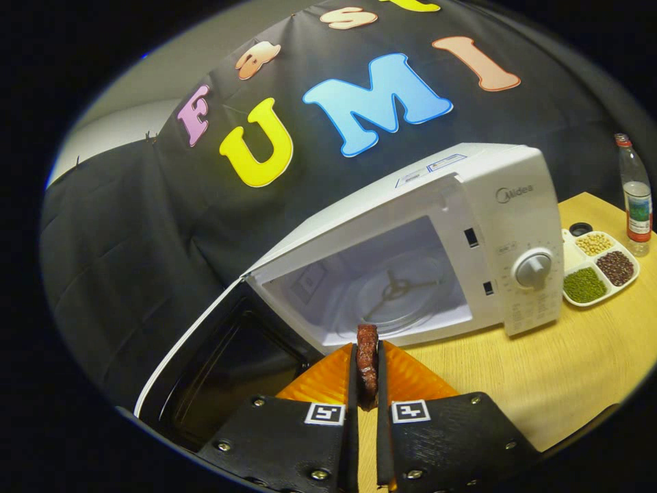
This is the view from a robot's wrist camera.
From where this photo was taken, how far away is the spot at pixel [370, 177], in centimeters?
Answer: 59.6 cm.
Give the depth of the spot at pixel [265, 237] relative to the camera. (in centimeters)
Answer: 82.0 cm.
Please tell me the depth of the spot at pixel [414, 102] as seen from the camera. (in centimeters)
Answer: 44.1 cm.
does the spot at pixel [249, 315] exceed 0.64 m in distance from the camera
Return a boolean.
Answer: False
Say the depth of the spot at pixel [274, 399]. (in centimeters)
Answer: 6.5 cm.
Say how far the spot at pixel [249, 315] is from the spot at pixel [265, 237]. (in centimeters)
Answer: 55.8 cm.
